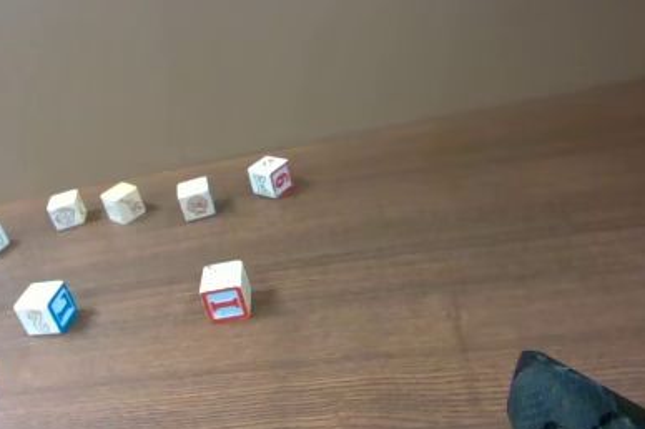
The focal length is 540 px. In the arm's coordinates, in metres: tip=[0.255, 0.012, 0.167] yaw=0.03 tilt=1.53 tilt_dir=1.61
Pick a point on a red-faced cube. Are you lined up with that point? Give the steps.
Red-faced cube: at (225, 290)
Going straight down, the gripper lands: below the image
Gap right in the image ≈ -0.059 m
Gap up in the image ≈ 0.232 m
Image right, in the arm's axes = (cos(yaw), sin(yaw)) = (cos(0.03), sin(0.03)) = (1.000, 0.030)
Image up, in the arm's axes = (-sin(yaw), cos(yaw)) = (-0.030, 1.000)
Move = gap right × image right + gap up × image up = -0.059 × (1.000, 0.030) + 0.232 × (-0.030, 1.000) = (-0.066, 0.230) m
Target = tip + move = (0.255, 0.012) + (-0.066, 0.230) = (0.189, 0.242) m
Length of the move = √((-0.066)² + 0.230²) = 0.239 m
Lined up (within 0.02 m)? 0.239 ≥ 0.02, so no
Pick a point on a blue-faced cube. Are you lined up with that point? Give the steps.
Blue-faced cube: at (45, 308)
Going straight down, the gripper lands: below the image
Gap right in the image ≈ -0.200 m
Gap up in the image ≈ 0.248 m
Image right, in the arm's axes = (cos(yaw), sin(yaw)) = (cos(0.03), sin(0.03)) = (1.000, 0.030)
Image up, in the arm's axes = (-sin(yaw), cos(yaw)) = (-0.030, 1.000)
Move = gap right × image right + gap up × image up = -0.200 × (1.000, 0.030) + 0.248 × (-0.030, 1.000) = (-0.207, 0.242) m
Target = tip + move = (0.255, 0.012) + (-0.207, 0.242) = (0.048, 0.254) m
Length of the move = √((-0.207)² + 0.242²) = 0.318 m
Lined up (within 0.02 m)? 0.318 ≥ 0.02, so no
